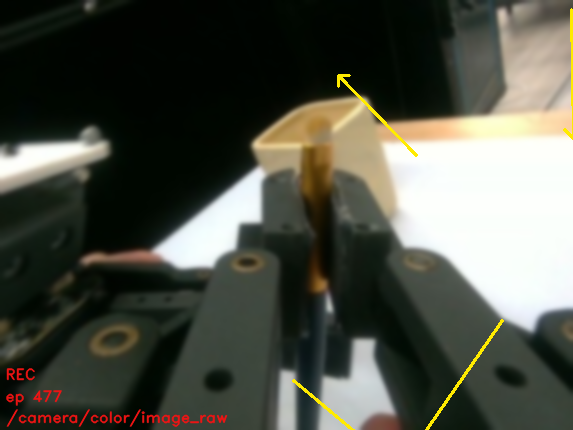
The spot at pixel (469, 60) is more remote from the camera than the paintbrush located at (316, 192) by 150 cm.
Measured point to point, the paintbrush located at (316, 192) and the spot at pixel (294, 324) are 3 cm apart.
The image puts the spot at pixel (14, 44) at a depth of 89 cm.
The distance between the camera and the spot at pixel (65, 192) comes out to 13 cm.
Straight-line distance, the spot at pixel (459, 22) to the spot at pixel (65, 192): 170 cm.
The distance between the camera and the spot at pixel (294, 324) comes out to 8 cm.
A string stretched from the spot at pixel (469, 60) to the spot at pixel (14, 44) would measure 158 cm.
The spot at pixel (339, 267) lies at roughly 9 cm from the camera.
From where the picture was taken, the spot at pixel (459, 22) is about 148 cm away.
